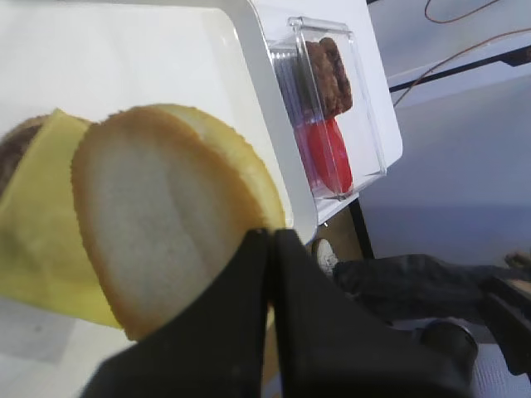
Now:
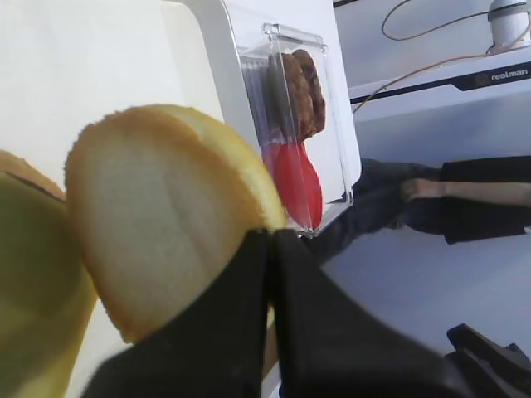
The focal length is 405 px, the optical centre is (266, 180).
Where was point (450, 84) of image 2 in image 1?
[499, 61]
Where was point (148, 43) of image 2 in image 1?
[191, 43]
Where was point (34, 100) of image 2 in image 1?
[109, 91]
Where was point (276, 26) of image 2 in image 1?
[300, 18]
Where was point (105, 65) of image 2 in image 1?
[159, 63]
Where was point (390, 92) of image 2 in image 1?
[437, 75]
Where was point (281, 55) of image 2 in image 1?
[305, 42]
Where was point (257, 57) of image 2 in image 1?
[287, 48]
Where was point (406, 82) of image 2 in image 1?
[454, 63]
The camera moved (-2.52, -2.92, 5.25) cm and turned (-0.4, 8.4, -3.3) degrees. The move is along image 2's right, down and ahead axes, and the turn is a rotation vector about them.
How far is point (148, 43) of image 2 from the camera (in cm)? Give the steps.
Same point in image 1: (191, 43)
Lens distortion: small
Corrected for the turn = (191, 43) rotated by (0.4, -8.4, 3.3) degrees = (136, 29)
Parallax in y = 29 − 43 = -14 px
Pixels from centre = 29 − 180 = -151 px
Depth = (focal length × move down − pixels from centre × move ahead) / parallax = (405 × (-2.92) − (-151) × 5.25) / (-14) = (-1182.6 − (-792.75)) / (-14) = -389.85 / (-14) = 27.8 cm
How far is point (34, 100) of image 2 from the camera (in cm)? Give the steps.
Same point in image 1: (109, 91)
Lens distortion: small
Corrected for the turn = (109, 91) rotated by (0.4, -8.4, 3.3) degrees = (42, 70)
Parallax in y = 70 − 100 = -30 px
Pixels from centre = 70 − 180 = -110 px
Depth = (focal length × move down − pixels from centre × move ahead) / parallax = (405 × (-2.92) − (-110) × 5.25) / (-30) = (-1182.6 − (-577.5)) / (-30) = -605.1 / (-30) = 20.2 cm
